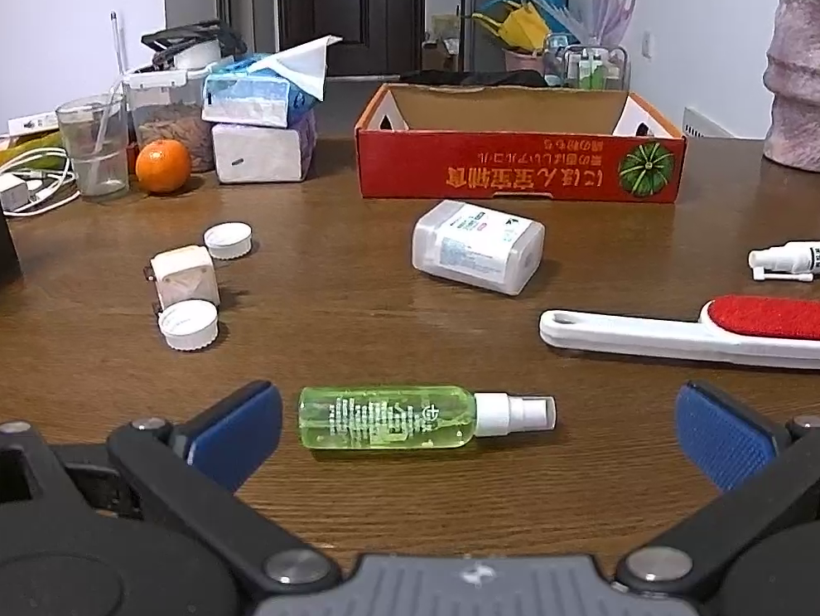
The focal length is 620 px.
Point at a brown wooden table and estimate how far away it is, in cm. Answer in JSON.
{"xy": [70, 370], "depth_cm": 34.0}
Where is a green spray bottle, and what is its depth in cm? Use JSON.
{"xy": [402, 417], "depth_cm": 29.3}
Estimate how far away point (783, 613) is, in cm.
4.8
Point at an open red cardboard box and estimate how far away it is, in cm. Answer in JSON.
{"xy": [522, 171], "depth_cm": 60.6}
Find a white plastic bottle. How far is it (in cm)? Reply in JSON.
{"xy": [478, 247], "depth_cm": 44.0}
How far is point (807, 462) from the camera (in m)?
0.080
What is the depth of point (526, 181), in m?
0.611
